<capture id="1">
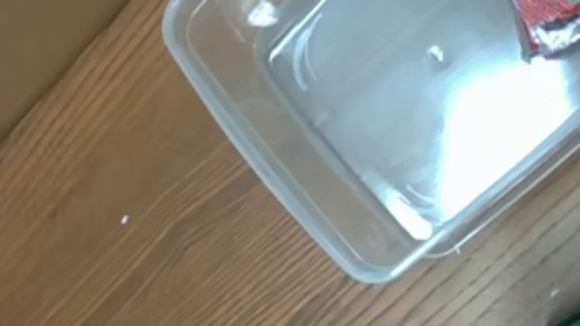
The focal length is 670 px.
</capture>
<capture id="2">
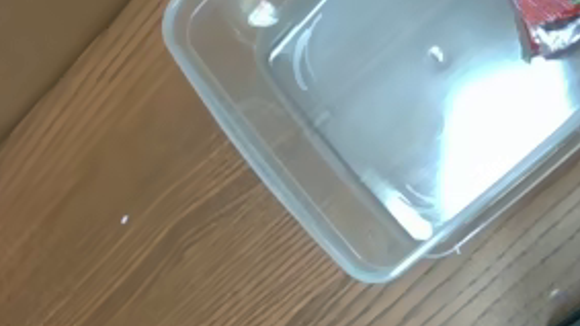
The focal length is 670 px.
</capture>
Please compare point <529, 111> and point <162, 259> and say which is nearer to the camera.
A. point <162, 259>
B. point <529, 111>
B
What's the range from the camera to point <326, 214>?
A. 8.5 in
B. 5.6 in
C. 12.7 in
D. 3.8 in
C
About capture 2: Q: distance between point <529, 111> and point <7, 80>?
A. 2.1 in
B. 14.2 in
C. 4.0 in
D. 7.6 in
B
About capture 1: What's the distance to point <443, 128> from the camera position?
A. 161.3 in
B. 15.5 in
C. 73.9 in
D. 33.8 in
B
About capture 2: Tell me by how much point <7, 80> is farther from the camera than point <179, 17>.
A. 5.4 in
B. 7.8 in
A
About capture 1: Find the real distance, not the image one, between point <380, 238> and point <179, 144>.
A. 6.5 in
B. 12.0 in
A
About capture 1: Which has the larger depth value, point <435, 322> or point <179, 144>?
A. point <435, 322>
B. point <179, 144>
B
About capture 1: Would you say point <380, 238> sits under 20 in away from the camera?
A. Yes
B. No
A
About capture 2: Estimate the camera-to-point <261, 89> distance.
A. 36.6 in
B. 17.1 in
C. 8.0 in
B
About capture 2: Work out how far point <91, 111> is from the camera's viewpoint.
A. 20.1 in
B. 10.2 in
A
